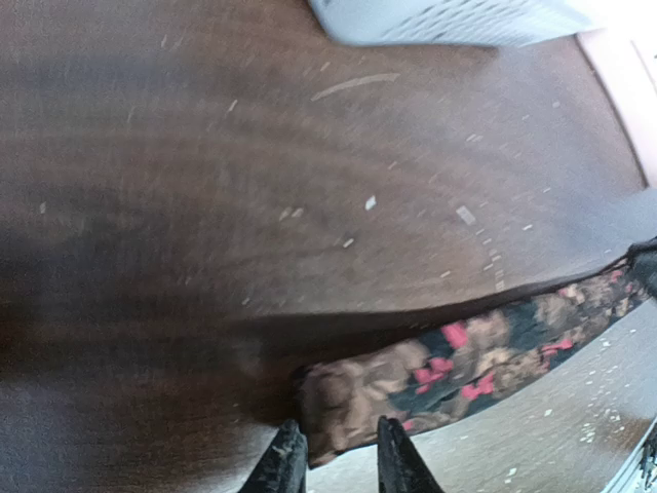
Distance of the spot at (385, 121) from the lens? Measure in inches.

6.3 in

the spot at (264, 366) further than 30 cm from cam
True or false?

False

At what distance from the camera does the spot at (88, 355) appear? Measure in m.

0.092 m

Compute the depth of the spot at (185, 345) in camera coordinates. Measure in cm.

10.8 cm

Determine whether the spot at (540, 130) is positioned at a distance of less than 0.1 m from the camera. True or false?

False

